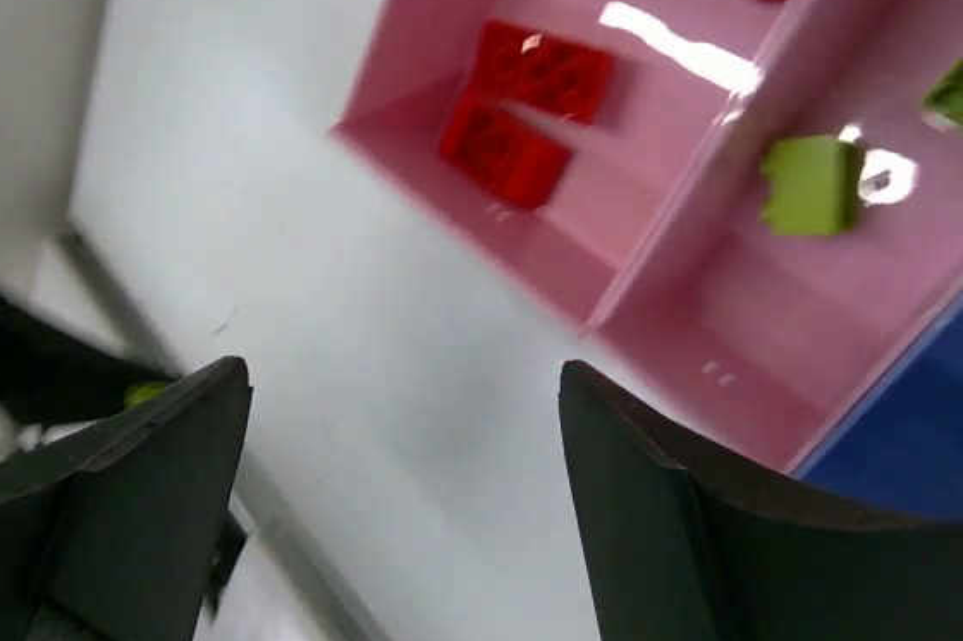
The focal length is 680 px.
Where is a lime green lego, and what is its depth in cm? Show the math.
Location: (812, 170)
Endpoints: (811, 138), (811, 234)
Size in the image = 234 - 138 = 96 px
Actual size ≈ 3.1 cm
Depth = focal length * actual size / size in the image = 680 * 3.1 / 96 = 22.0 cm
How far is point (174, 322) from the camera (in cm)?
55.3
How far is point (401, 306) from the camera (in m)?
0.39
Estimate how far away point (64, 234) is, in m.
0.69
